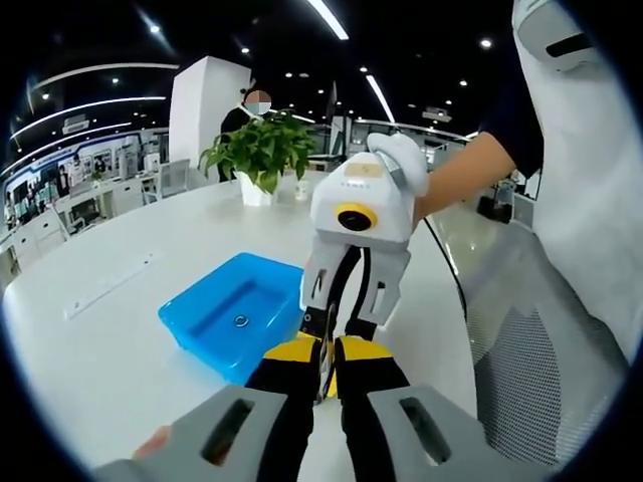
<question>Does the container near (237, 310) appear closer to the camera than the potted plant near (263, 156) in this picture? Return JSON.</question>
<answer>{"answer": true}</answer>
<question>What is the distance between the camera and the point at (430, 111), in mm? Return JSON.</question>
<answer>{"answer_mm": 4336}</answer>
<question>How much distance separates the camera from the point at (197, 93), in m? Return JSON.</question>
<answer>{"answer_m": 2.145}</answer>
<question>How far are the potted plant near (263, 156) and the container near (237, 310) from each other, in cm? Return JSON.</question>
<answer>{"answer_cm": 49.6}</answer>
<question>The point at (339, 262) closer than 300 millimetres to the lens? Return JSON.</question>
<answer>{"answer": true}</answer>
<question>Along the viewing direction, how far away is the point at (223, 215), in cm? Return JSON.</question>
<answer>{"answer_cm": 62.7}</answer>
